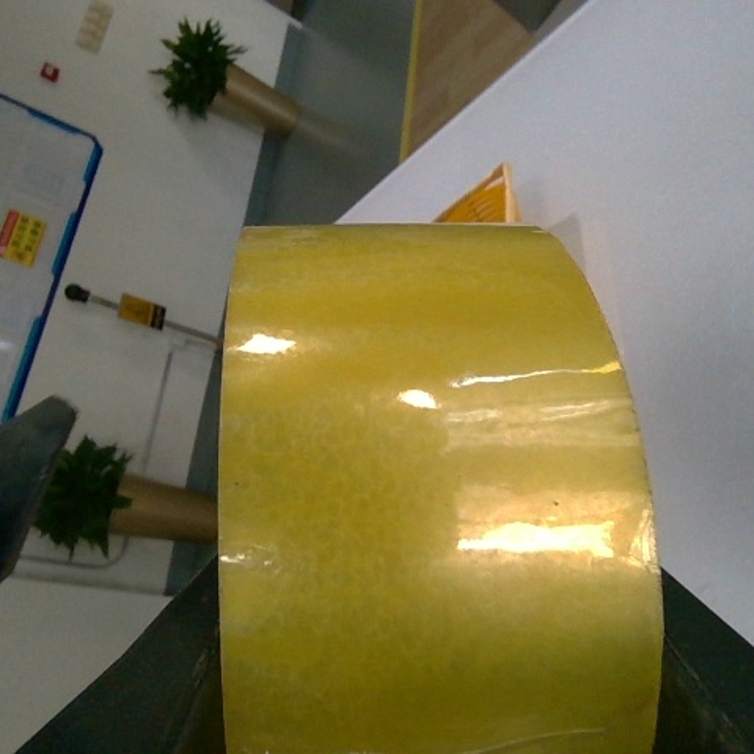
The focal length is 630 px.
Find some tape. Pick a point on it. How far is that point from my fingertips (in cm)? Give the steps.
Where the fingertips would meet: at (423, 524), depth ≈ 10.0 cm
Tape: at (437, 503), depth ≈ 6.7 cm
Forward = object depth − fingertip depth = 6.7 − 10.0 = -3.3 cm
Right of the fingertips ≈ -0.1 cm
Down from the fingertips ≈ -1.0 cm
Distance = √(forward² + right² + down²) = √((-3.3)² + (-0.1)² + (-1.0)²) = 3.4 cm
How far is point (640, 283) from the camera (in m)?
0.46
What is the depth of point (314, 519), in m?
0.07
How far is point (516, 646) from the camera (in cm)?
6.6
